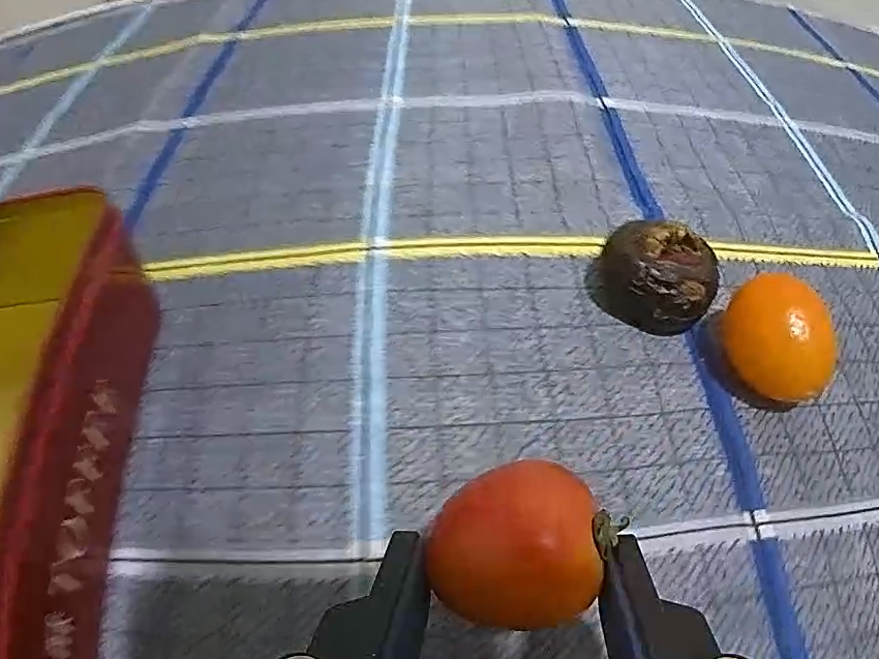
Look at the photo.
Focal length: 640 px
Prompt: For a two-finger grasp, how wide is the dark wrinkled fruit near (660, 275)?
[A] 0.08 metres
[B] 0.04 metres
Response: [B] 0.04 metres

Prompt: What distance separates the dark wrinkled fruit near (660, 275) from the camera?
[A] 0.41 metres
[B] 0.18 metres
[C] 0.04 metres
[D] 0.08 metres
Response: [B] 0.18 metres

